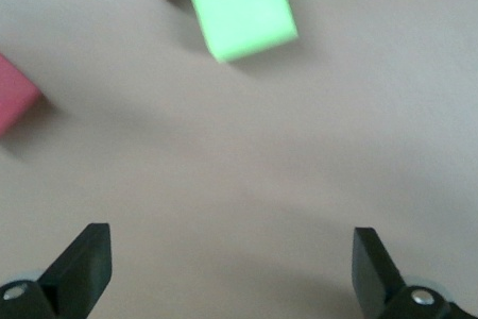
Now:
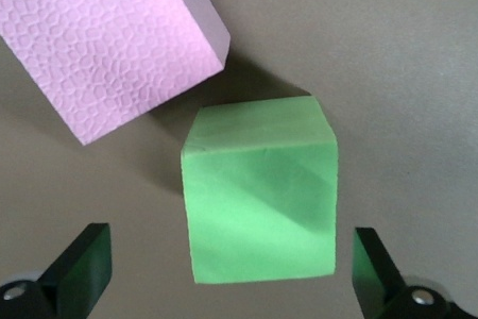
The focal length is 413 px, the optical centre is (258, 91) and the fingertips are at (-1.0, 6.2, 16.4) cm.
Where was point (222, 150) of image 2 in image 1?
out of view
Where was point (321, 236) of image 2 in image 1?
[278, 7]
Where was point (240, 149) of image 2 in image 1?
out of view
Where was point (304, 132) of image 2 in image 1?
out of view
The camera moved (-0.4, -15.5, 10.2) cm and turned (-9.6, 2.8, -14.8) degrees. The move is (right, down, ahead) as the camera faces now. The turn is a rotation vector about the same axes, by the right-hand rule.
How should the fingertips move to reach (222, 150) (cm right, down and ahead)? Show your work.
Same point in image 1: out of view, so can't triangulate
Depth ≈ 14.9 cm
Right of the camera = (x - centre x) * depth / focal length = (222 - 258) * 14.9 / 413 = -1.3 cm
Down from the camera = (y - centre y) * depth / focal length = (150 - 91) * 14.9 / 413 = 2.1 cm
From the fingertips = (right, down, depth) - fingertips = (-1.3, 2.1, 14.9) - (-1.0, 6.2, 16.4) = (-0.3, -4.1, -1.5) cm
Between the fingers? no
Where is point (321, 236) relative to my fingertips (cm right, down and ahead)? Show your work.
Same point in image 1: (278, 7)
Lens distortion: small
Without the rotation = (278, 7) rotated by (9.6, -2.8, 14.8) degrees = (289, -61)
Disparity in y = -61 - 236 = -297 px
Pixels from centre = -61 - 91 = -152 px
Depth = (focal length * move down - pixels from centre * move ahead) / disparity = (413 * (-15.5) - (-152) * 10.2) / (-297) = (-6401.5 - (-1550.4)) / (-297) = -4851.1 / (-297) = 16.3 cm
Right of the camera = (x - centre x) * depth / focal length = (321 - 258) * 16.3 / 413 = 2.5 cm
Down from the camera = (y - centre y) * depth / focal length = (236 - 91) * 16.3 / 413 = 5.7 cm
From the fingertips = (right, down, depth) - fingertips = (2.5, 5.7, 16.3) - (-1.0, 6.2, 16.4) = (3.5, -0.5, -0.1) cm
Between the fingers? maybe
